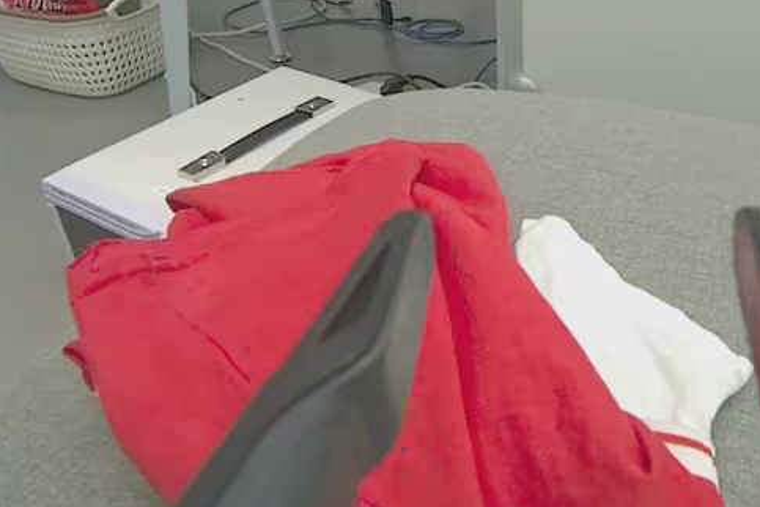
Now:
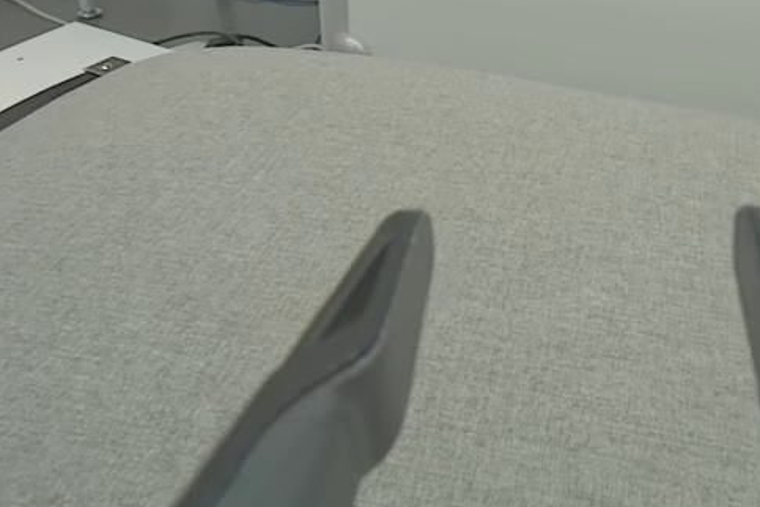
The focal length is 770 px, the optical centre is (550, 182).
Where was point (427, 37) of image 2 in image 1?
[594, 75]
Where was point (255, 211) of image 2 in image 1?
hidden
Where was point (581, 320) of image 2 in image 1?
out of view
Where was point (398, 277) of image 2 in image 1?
on the gripper
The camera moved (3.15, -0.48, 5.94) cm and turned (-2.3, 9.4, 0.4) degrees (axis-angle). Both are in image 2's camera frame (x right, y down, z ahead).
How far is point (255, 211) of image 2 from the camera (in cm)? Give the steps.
In image 1: hidden, so can't triangulate
Estimated depth ≈ 31.5 cm
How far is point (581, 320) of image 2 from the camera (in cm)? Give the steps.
In image 1: out of view, so can't triangulate
Estimated depth ≈ 27.4 cm
